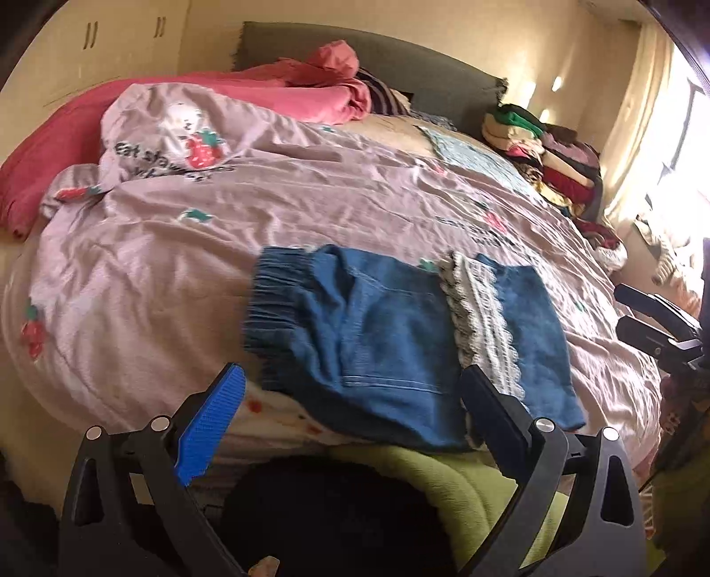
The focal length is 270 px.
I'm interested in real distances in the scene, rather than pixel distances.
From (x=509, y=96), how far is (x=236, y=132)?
2404 millimetres

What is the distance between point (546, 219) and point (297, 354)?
0.806m

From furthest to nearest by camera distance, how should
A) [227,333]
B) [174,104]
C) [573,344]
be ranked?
1. [174,104]
2. [573,344]
3. [227,333]

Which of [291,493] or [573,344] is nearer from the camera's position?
[291,493]

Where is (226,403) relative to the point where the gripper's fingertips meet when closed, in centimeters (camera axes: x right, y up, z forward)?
(-4.6, -0.6, -4.3)

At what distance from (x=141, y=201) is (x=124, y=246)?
101 millimetres

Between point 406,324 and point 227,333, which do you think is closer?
point 227,333

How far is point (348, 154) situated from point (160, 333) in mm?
457

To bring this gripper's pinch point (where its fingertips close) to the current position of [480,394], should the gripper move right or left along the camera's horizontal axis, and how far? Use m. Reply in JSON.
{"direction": "right", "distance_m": 0.047}

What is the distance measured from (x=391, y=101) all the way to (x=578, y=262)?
1.355 metres

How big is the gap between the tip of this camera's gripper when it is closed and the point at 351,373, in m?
0.043

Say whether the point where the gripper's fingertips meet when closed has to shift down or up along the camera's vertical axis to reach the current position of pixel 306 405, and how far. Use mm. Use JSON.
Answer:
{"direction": "down", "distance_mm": 38}

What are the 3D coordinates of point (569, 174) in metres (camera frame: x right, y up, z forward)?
(1.500, 0.819, 1.304)

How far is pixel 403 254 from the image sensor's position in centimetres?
32.0

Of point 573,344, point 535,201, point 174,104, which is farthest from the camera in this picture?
point 535,201

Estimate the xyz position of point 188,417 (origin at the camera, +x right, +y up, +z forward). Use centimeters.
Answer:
(-5.1, -3.9, 6.7)

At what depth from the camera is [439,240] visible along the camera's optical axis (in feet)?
1.191

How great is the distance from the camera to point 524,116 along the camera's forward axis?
1.310 meters

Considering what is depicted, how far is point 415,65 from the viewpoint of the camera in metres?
1.431

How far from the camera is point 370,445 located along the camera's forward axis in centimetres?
16.2

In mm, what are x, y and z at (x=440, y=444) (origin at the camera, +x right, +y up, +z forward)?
(63, -110, 167)

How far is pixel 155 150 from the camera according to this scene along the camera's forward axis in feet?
0.958

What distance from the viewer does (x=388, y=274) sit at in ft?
0.828

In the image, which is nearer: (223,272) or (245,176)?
(223,272)

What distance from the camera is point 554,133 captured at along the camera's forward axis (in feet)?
4.258

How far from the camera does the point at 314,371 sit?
0.156 metres

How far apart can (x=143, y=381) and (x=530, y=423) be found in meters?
0.235
